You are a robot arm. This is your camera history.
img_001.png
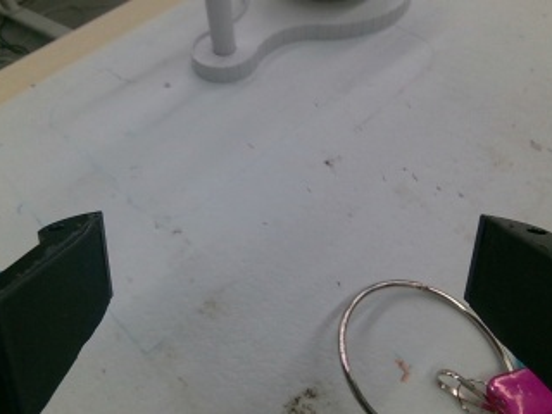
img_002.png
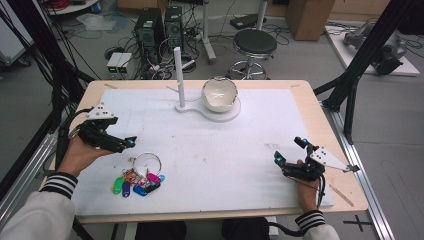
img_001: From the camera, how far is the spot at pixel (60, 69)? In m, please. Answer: 0.329 m
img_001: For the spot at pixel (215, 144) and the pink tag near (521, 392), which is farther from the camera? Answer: the spot at pixel (215, 144)
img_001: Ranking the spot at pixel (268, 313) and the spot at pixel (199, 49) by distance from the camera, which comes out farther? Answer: the spot at pixel (199, 49)
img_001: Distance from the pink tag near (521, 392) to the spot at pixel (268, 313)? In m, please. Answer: 0.128 m
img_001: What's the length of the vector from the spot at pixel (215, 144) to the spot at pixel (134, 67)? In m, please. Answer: 0.123 m
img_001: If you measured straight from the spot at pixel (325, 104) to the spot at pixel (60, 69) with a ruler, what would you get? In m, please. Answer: 0.241 m
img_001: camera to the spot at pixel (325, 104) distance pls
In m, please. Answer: 0.301 m
